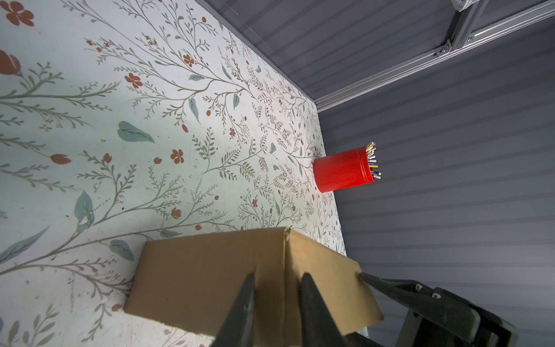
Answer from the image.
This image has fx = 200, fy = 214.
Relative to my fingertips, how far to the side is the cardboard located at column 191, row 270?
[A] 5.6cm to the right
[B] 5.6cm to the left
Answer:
B
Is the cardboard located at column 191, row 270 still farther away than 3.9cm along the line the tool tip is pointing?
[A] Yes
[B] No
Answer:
B
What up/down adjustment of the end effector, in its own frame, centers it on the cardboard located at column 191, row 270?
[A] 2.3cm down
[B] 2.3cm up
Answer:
A
